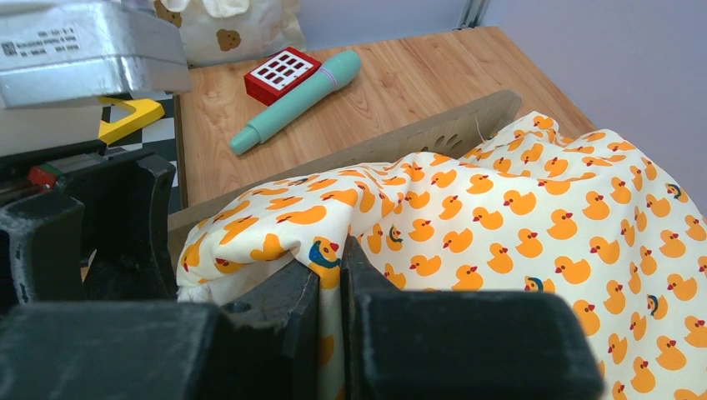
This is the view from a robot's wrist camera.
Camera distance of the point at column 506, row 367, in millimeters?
Looks like 30 millimeters.

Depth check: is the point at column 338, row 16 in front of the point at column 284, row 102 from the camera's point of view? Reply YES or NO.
NO

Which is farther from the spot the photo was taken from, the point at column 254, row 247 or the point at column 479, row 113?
The more distant is the point at column 479, row 113.

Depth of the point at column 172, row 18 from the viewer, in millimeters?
Maybe 477 millimeters.

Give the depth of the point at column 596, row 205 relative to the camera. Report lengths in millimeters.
The camera is 209 millimeters from the point at column 596, row 205.

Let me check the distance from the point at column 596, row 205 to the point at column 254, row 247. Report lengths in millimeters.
Roughly 200 millimeters.

